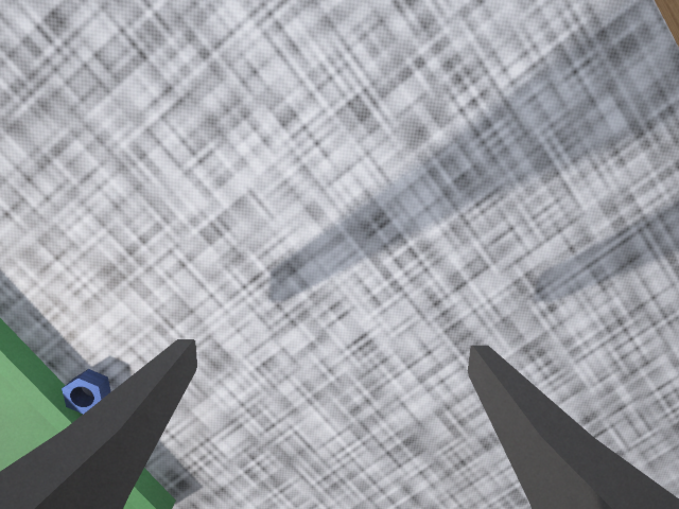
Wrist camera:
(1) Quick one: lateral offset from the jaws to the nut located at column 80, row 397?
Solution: Left 11.5 cm.
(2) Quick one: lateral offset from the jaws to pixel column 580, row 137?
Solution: Right 10.1 cm.
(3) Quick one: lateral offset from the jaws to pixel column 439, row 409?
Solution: Right 5.1 cm.
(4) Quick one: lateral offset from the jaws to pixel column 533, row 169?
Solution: Right 8.3 cm.
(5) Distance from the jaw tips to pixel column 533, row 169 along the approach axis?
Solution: 2.8 cm.
